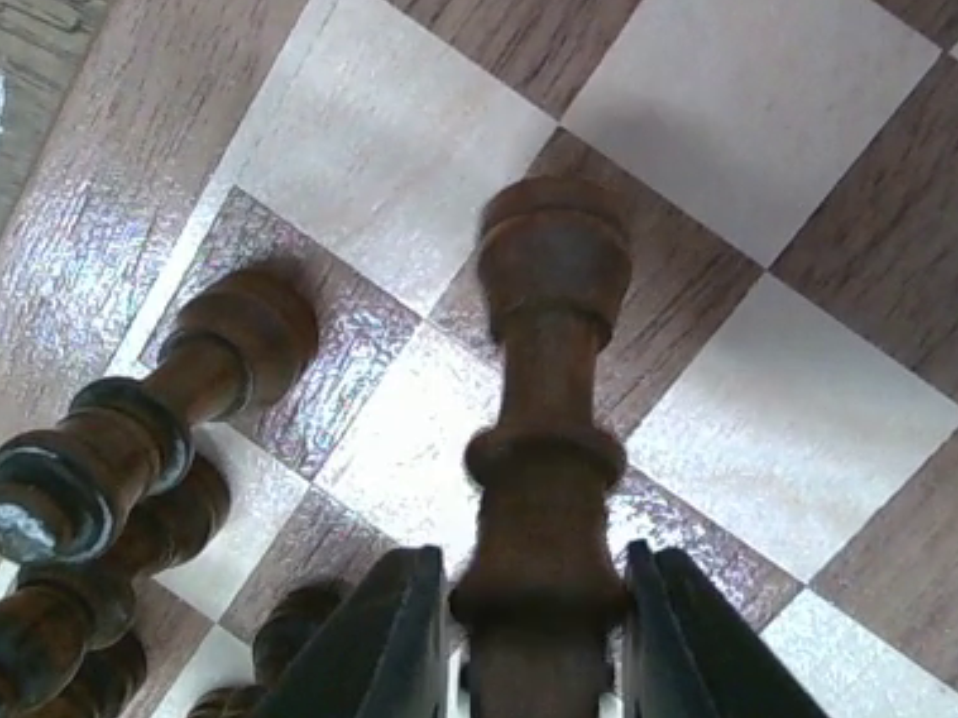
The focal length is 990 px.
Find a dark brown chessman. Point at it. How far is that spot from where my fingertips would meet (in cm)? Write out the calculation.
Where the fingertips would meet: at (532, 603), depth ≈ 9.5 cm
Dark brown chessman: at (69, 481), depth ≈ 8.9 cm
Ahead = object depth − fingertip depth = 8.9 − 9.5 = -0.6 cm
Right of the fingertips ≈ -4.2 cm
Down from the fingertips ≈ -1.3 cm
Total distance = √(ahead² + right² + down²) = √((-0.6)² + (-4.2)² + (-1.3)²) = 4.4 cm
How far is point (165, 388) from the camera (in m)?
0.106
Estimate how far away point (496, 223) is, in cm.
11.7
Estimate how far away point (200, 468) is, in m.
0.137
